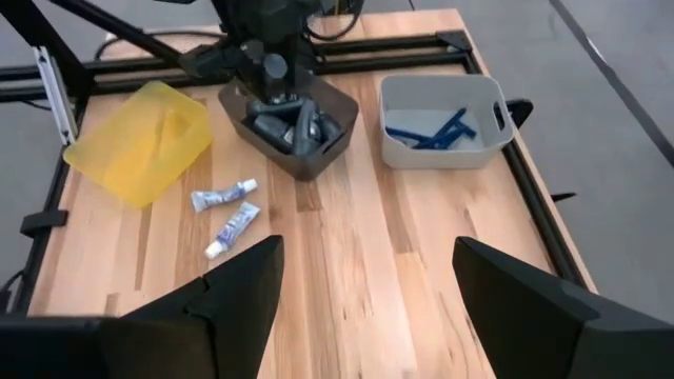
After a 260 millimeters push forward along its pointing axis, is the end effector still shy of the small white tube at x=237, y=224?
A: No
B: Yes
B

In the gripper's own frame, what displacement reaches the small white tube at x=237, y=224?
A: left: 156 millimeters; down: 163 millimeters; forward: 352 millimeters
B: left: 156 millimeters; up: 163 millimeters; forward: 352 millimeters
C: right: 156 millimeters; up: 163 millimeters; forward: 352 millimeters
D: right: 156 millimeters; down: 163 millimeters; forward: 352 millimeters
A

